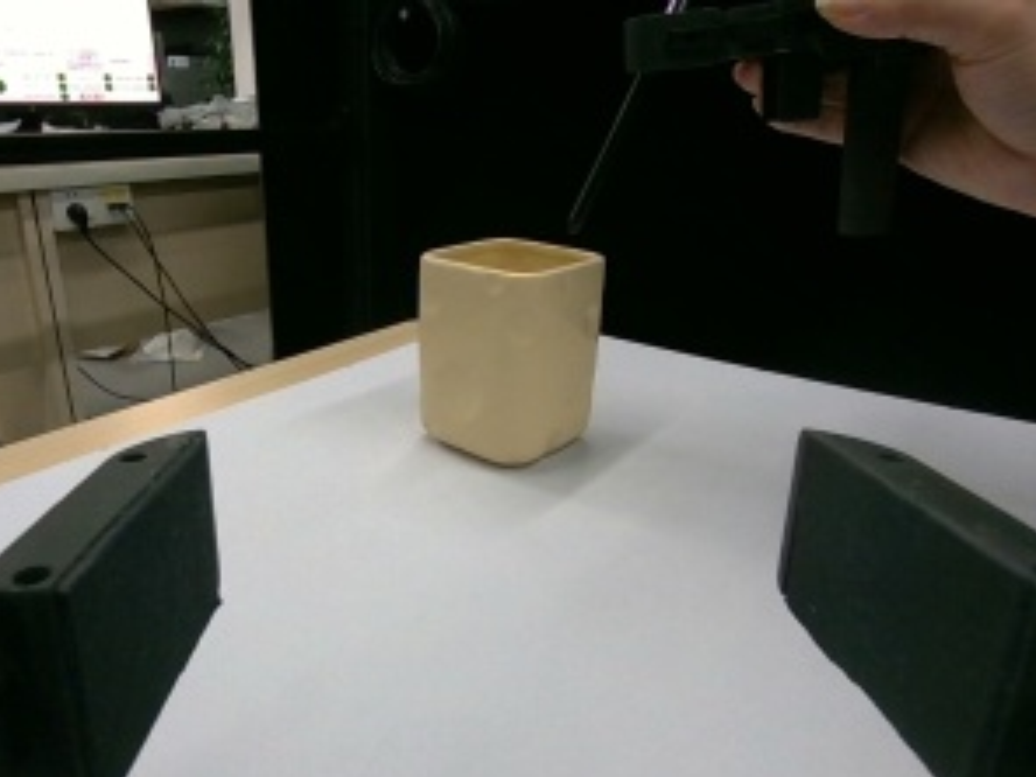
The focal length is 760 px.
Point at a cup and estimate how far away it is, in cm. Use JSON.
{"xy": [509, 351], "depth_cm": 38.9}
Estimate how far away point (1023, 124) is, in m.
0.305
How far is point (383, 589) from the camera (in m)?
0.317
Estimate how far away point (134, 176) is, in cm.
147.3
